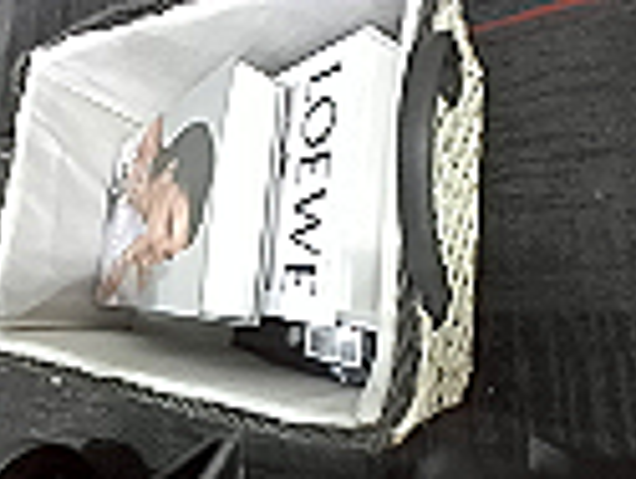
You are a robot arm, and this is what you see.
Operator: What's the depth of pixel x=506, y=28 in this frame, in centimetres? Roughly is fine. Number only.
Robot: 38
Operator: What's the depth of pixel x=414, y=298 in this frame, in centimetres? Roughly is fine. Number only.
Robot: 21
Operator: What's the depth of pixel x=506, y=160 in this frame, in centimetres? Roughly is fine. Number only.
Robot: 36
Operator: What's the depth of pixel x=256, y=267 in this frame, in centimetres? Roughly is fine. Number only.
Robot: 28
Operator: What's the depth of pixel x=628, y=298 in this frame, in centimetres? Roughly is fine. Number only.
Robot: 31
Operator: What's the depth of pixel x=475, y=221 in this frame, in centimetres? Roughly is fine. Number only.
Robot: 34
